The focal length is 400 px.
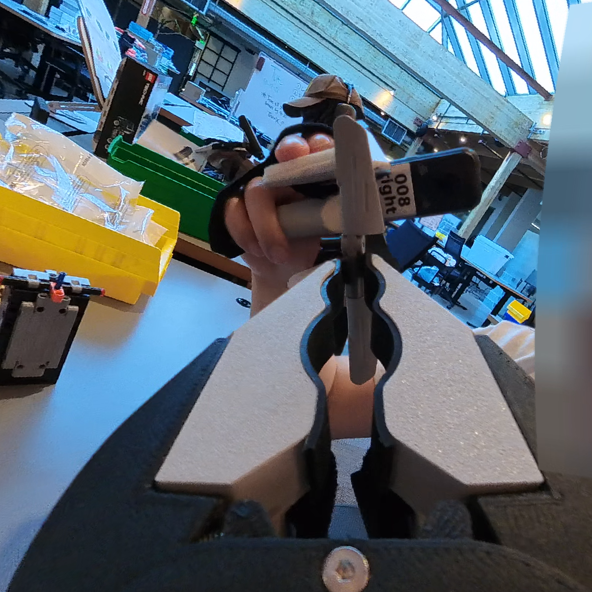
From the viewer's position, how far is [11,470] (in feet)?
1.149

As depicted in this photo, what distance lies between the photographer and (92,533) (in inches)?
2.52

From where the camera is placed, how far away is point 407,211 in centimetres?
29.0

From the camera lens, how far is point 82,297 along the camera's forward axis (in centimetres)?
40.3

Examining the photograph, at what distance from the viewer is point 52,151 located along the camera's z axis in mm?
667

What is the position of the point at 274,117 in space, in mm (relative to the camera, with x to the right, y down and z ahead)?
(-130, -1694, 3792)

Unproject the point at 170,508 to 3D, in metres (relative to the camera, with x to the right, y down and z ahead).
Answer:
(-0.018, 0.033, 0.065)

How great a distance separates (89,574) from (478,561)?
2.06 inches

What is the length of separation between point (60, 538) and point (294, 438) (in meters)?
0.036

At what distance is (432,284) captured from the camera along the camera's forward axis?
13.899ft

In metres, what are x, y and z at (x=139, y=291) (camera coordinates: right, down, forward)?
(-0.212, -0.009, 0.617)

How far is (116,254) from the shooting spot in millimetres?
586

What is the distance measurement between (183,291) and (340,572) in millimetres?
719

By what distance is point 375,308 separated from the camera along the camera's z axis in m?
0.102

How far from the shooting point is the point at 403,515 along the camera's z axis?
1.200 ft
